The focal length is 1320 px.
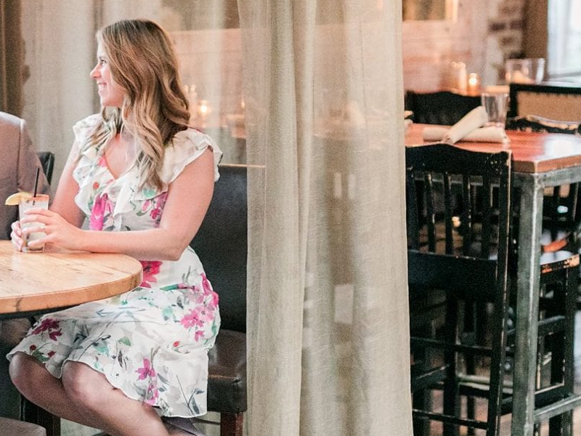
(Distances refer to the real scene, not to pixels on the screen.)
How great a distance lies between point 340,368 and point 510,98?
3132 mm

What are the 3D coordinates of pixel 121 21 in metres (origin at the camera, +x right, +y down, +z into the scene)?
(-0.43, -0.50, 3.32)

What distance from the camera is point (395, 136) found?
3064 mm

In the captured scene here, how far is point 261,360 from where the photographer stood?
2.88 meters

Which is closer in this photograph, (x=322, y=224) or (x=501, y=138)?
(x=322, y=224)

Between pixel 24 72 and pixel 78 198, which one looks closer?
pixel 78 198

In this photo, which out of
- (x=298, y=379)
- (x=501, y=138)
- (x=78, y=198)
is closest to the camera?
(x=298, y=379)

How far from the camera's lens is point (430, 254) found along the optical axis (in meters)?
3.86

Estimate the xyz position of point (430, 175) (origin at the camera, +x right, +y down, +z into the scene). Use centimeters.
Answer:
(40, -12, 380)

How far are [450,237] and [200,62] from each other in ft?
3.45

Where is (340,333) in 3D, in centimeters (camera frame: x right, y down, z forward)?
(11, 26, 305)

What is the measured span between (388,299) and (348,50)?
579mm

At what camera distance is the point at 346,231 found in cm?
303

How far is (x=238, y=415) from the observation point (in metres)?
3.24

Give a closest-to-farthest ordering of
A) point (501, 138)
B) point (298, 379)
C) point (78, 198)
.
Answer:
point (298, 379), point (78, 198), point (501, 138)

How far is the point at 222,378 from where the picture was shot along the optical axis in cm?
324

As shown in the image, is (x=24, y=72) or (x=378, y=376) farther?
(x=24, y=72)

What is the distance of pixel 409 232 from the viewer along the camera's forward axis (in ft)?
12.9

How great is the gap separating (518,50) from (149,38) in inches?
182

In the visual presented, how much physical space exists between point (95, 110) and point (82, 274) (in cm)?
142

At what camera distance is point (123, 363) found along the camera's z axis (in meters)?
3.19

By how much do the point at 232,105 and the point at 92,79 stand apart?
48cm

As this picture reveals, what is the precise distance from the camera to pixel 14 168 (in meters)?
3.71
